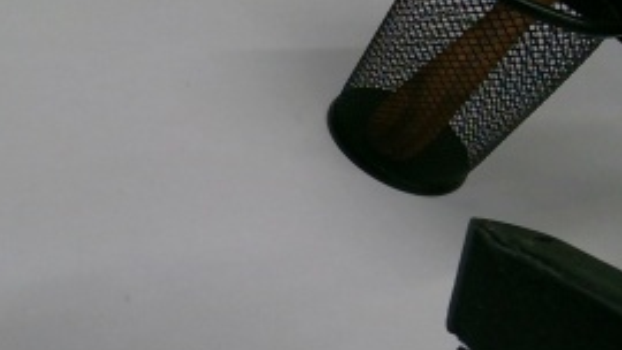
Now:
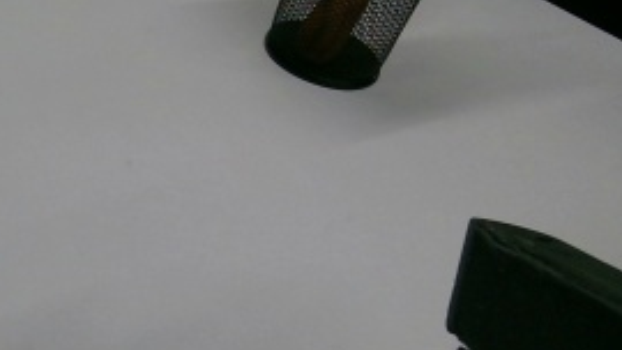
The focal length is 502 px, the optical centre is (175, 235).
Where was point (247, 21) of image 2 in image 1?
[312, 82]
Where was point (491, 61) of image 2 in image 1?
[605, 162]
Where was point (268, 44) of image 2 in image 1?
[331, 120]
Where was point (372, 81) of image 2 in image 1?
[455, 187]
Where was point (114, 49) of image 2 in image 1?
[139, 109]
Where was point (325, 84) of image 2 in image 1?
[398, 185]
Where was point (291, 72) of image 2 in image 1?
[355, 163]
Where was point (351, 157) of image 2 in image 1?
[420, 302]
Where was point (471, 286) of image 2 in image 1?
on the gripper
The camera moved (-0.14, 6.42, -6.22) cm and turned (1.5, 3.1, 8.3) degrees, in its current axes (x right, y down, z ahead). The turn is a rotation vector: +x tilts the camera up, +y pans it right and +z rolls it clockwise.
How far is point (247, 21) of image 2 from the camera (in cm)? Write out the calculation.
In image 1: (312, 82)
Lens distortion: small
Corrected for the turn = (312, 82) rotated by (-1.5, -3.1, -8.3) degrees = (260, 82)
Shift in y = 82 − 21 = 61 px
Pixels from centre = 82 − 235 = -153 px
Depth = (focal length × move down − pixels from centre × move ahead) ÷ shift = (502 × 6.42 − (-153) × (-6.22)) ÷ 61 = (3222.84 − 951.66) ÷ 61 = 2271.18 ÷ 61 = 37.2 cm
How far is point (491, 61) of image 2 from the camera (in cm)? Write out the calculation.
In image 1: (605, 162)
Lens distortion: small
Corrected for the turn = (605, 162) rotated by (-1.5, -3.1, -8.3) degrees = (545, 122)
Shift in y = 122 − 61 = 61 px
Pixels from centre = 122 − 235 = -113 px
Depth = (focal length × move down − pixels from centre × move ahead) ÷ shift = (502 × 6.42 − (-113) × (-6.22)) ÷ 61 = (3222.84 − 702.86) ÷ 61 = 2519.98 ÷ 61 = 41.3 cm
